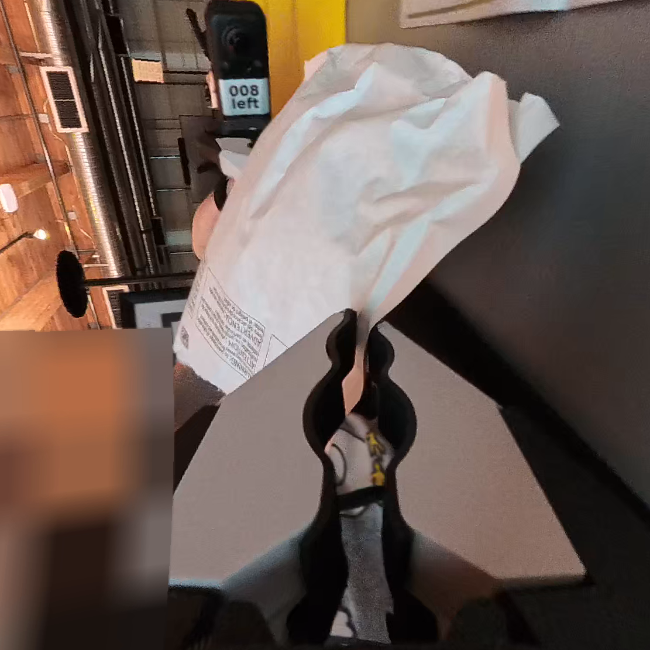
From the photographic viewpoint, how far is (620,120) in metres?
0.143

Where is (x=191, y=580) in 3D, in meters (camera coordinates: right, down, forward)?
(-0.018, 0.035, 0.064)

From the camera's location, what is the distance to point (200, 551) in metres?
0.068

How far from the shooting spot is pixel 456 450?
8.1cm

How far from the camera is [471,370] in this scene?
0.232 m

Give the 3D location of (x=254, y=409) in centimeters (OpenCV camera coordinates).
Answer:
(-1.4, 1.7, 9.5)

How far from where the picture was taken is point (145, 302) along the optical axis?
95.7 cm

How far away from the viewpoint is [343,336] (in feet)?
0.395

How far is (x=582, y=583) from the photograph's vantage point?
0.059 metres

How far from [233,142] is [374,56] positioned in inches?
8.88

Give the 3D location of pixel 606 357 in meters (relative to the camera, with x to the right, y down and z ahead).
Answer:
(0.099, 0.012, 0.155)

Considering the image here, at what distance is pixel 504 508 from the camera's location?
0.070 metres

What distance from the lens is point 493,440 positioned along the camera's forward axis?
0.272 feet
